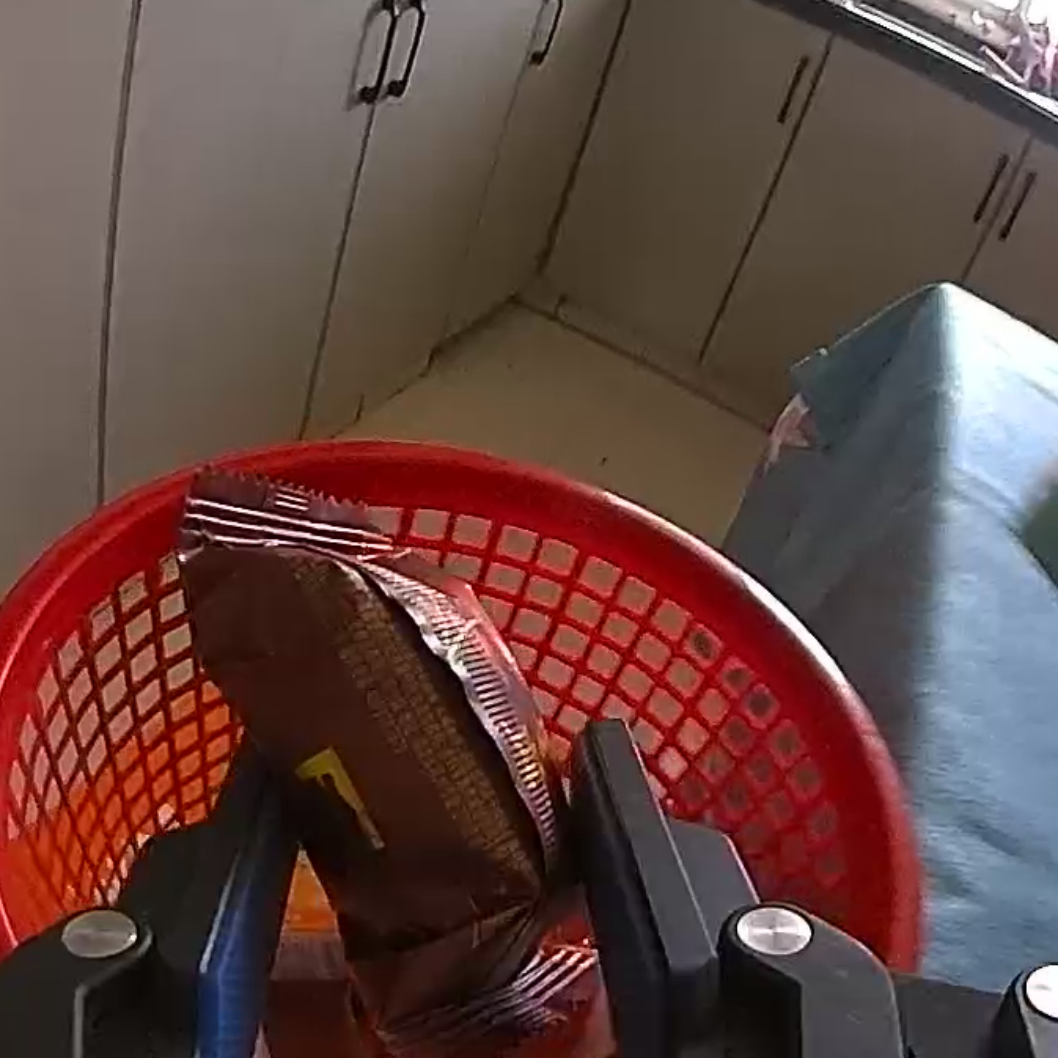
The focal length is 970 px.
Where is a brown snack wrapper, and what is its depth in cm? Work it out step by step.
Location: (370, 675)
Edges: (296, 815), (537, 714)
Size in the image = √((537 − 296)² + (815 − 714)²) = 261 px
Actual size ≈ 2.8 cm
Distance = focal length × actual size ÷ size in the image = 970 × 2.8 ÷ 261 = 10.4 cm
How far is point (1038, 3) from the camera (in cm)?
158.5
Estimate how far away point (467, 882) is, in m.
0.094
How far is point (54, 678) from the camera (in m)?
0.200
